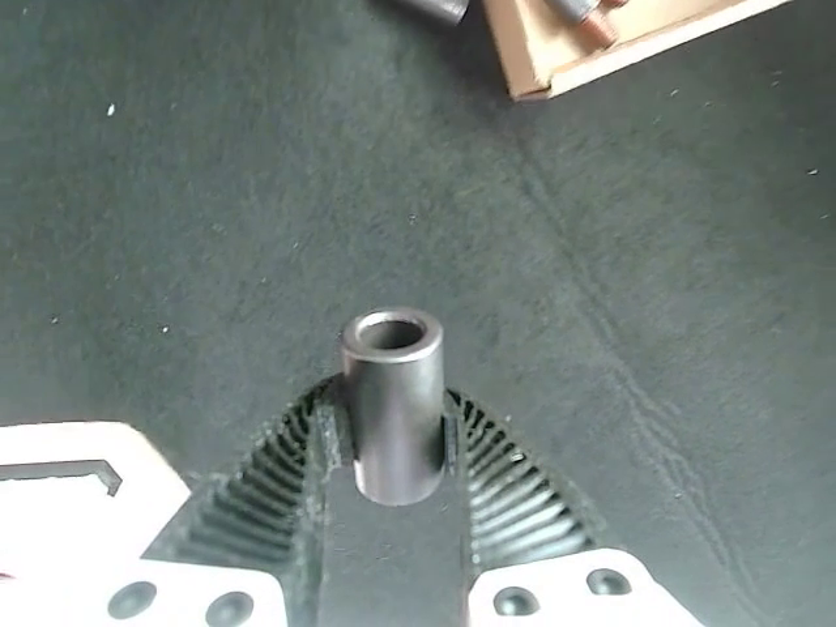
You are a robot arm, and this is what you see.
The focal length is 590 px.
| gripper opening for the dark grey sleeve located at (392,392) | 2 cm. |
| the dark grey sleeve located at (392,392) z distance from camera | 11 cm. |
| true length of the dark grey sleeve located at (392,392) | 4 cm. |
